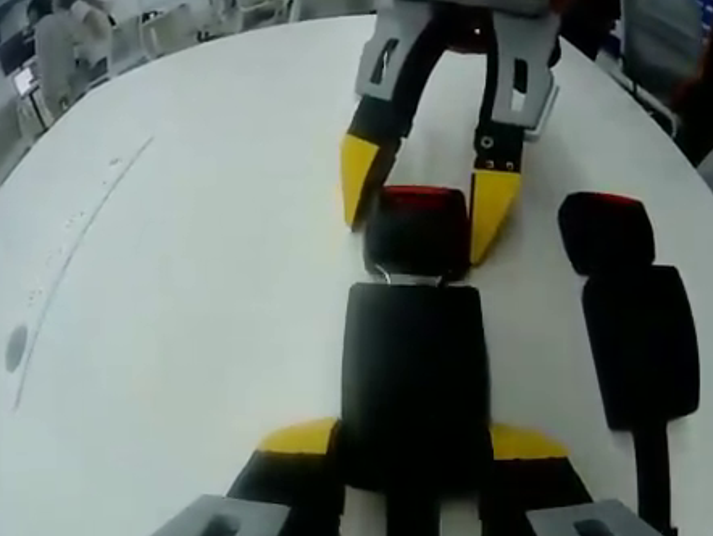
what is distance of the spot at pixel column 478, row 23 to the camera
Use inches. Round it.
6 inches.

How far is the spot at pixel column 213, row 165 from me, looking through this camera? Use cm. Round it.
25 centimetres.

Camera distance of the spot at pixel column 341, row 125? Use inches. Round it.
10 inches.

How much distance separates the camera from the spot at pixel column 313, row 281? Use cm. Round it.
17 centimetres.

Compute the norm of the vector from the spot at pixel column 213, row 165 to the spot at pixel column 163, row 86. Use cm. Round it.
35 centimetres.

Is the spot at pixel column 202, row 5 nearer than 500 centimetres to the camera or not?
Yes.

